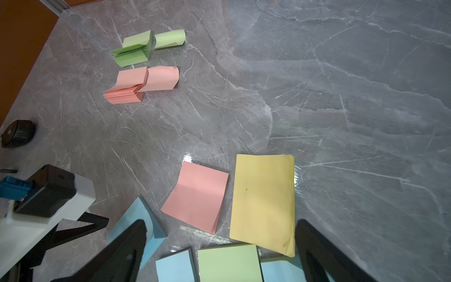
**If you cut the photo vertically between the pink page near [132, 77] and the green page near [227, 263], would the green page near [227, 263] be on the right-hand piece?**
yes

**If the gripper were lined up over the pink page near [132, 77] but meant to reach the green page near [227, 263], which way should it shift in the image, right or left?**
right

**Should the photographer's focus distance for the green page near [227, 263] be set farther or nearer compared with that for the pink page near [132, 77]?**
nearer

